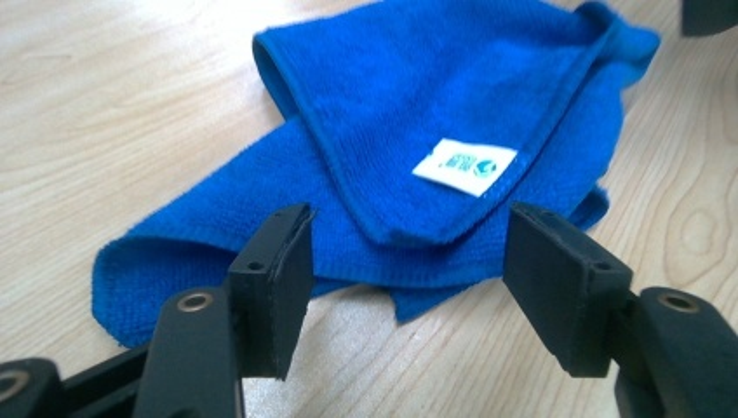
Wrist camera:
Input: How far is the point at [670, 310] from me, looking through this camera? (in cm) No need to be exact. Just the number.
Output: 6
Input: Out of the point at [336, 65] and the point at [604, 283], which one is the farther away?
Output: point at [336, 65]
Input: Find the depth of the point at [107, 350]. (in cm) No need to be exact. Just the number.
Output: 11
Input: Which one is closer up, the point at [563, 300] or the point at [67, 267]?
Output: point at [563, 300]
Input: Under 2 centimetres from the camera, the point at [216, 347]? Write 1 for yes and 0 for no.
Output: 0
